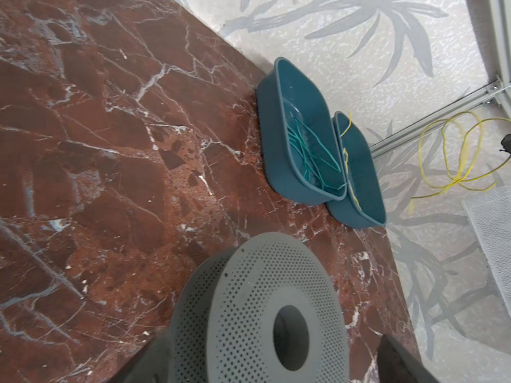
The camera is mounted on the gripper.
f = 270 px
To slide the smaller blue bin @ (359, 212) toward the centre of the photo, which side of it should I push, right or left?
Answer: right
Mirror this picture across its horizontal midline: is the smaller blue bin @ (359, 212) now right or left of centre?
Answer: right
